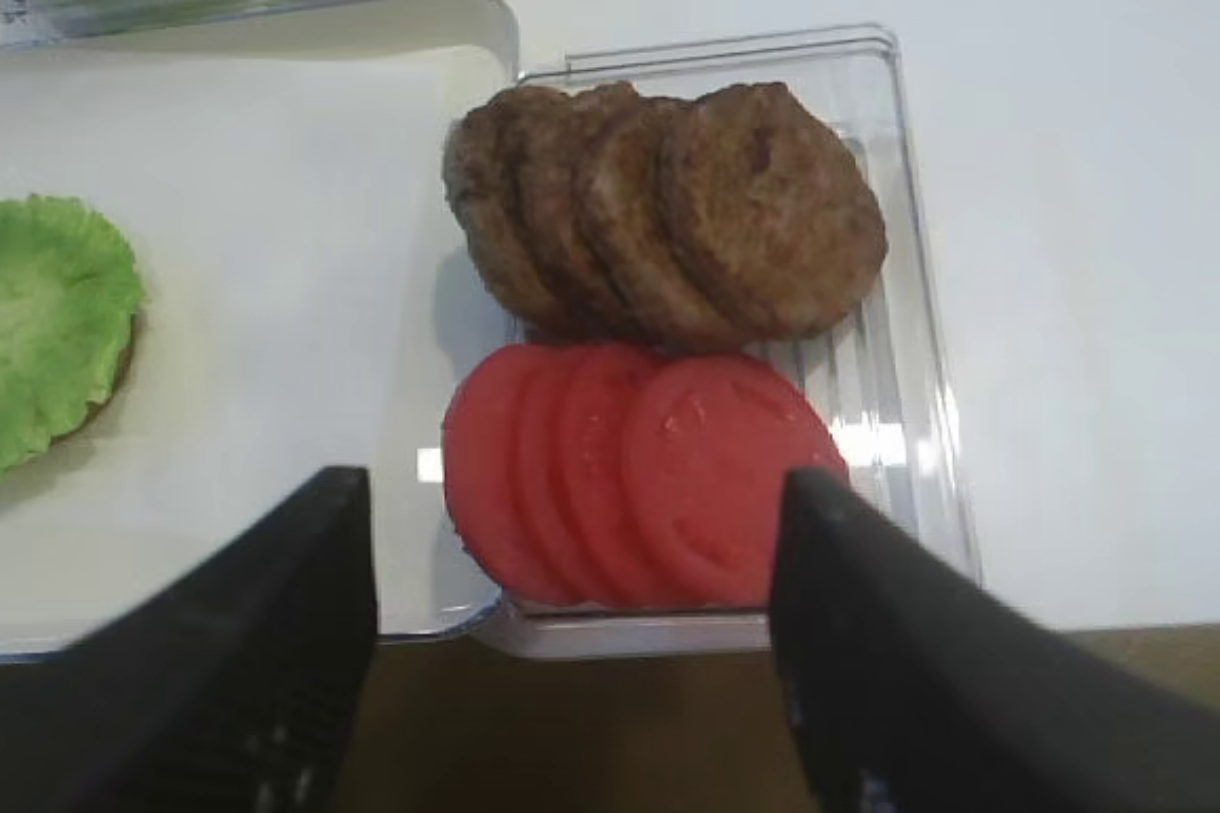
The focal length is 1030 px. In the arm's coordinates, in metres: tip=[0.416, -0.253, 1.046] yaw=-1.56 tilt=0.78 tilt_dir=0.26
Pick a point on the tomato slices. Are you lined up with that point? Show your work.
Tomato slices: pixel (635, 472)
Spot straight below the gripper: (739, 664)
Offset right in the image: about -0.022 m
Offset up in the image: about 0.050 m
Image right, in the arm's axes = (cos(yaw), sin(yaw)) = (cos(-1.56), sin(-1.56)) = (0.011, -1.000)
Image up, in the arm's axes = (-sin(yaw), cos(yaw)) = (1.000, 0.011)
Move = offset right * image right + offset up * image up = -0.022 * (0.011, -1.000) + 0.050 * (1.000, 0.011) = (0.050, 0.023) m
Target = tip + move = (0.416, -0.253) + (0.050, 0.023) = (0.466, -0.230) m
Distance to move = sqrt(0.050^2 + 0.023^2) = 0.055 m
Lined up (within 0.02 m)? 0.055 >= 0.02, so no
